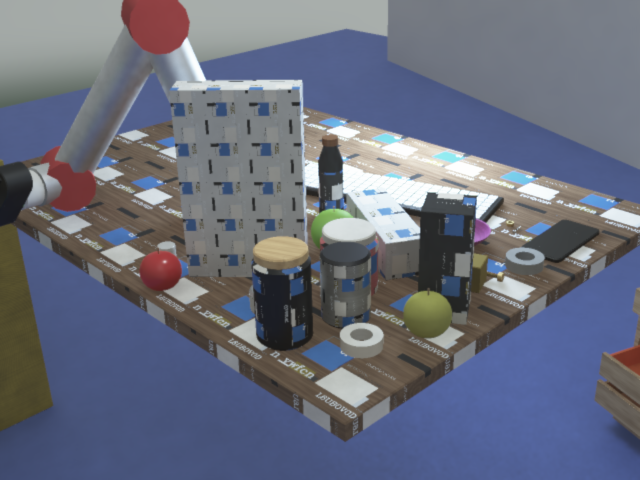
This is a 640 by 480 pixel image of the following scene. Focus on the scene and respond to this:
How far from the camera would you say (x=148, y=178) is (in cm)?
175.3

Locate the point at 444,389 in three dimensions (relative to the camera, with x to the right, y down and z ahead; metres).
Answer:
(0.391, 0.470, 2.580)

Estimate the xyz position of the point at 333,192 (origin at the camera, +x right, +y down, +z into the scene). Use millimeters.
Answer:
(25, -88, 1528)

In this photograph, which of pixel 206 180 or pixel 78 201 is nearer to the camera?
pixel 206 180

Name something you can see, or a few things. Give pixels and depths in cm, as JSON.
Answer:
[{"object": "bottle", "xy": [330, 175], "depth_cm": 151.3}]

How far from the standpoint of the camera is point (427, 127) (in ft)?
16.06

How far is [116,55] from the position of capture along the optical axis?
1.36 m

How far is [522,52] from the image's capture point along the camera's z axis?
4875mm

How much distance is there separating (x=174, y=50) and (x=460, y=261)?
585mm

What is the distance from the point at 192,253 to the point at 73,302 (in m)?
1.95

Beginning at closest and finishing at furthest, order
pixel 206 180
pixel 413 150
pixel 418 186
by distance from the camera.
1. pixel 206 180
2. pixel 418 186
3. pixel 413 150

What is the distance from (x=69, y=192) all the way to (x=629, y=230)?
3.344 ft

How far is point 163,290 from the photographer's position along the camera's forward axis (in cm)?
130.0

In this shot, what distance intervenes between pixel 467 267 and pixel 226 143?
1.331 ft

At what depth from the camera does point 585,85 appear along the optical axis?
4.45 meters

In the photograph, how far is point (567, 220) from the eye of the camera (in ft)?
4.91

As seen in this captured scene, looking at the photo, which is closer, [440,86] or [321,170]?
[321,170]

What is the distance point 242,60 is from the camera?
6488 millimetres
